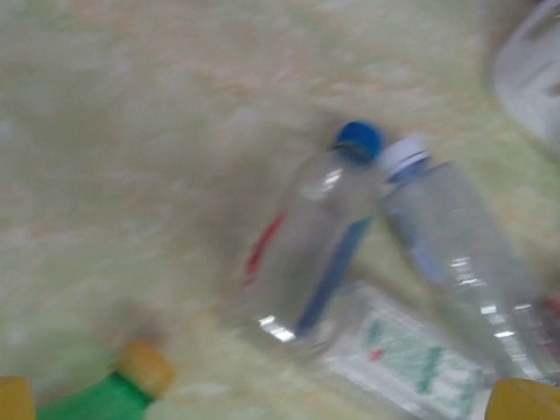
Farther one, the surface at (226, 419) or the surface at (504, 156)?
Answer: The surface at (504, 156).
What depth would a depth sensor at the camera report for the surface at (553, 257)? A rough figure will do.
Answer: 37 cm.
camera to the surface at (337, 189) distance pls
A rough figure will do.
Answer: 27 cm.
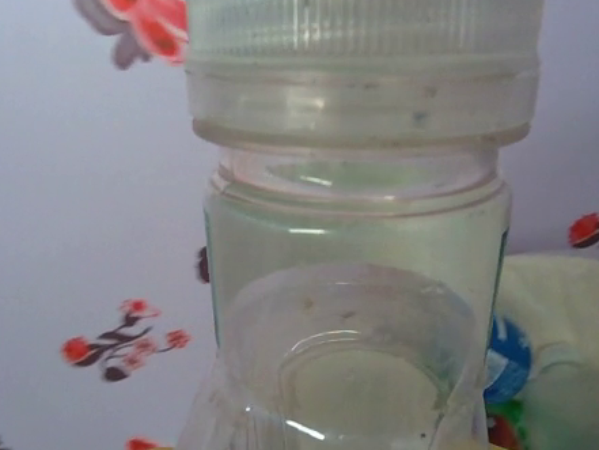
Farther one, the surface at (4, 68) or the surface at (539, 239)?
Answer: The surface at (539, 239).
What depth would a depth sensor at the camera report for the surface at (136, 310)? A rough figure will do.
Answer: 48 cm.
camera to the surface at (93, 401) distance pls
A rough figure will do.
Answer: 52 cm.
